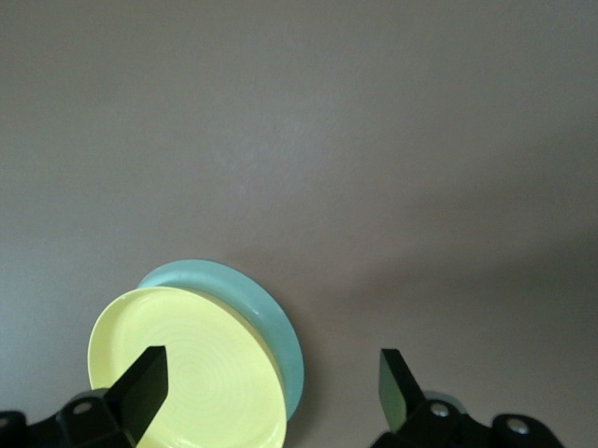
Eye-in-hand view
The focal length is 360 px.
> depth of the yellow plate at (x=201, y=372)
303 mm
> Taking depth into account, what's the distance between the green plate at (x=277, y=322) and the yellow plate at (x=201, y=372)?
84 mm
> Estimate the camera's range to the green plate at (x=277, y=322).
280 mm
> I'd like the distance from the camera to point (x=201, y=60).
278 mm
> Given point (x=375, y=327) and point (x=557, y=240), return the one farther from the camera.
Point (x=375, y=327)
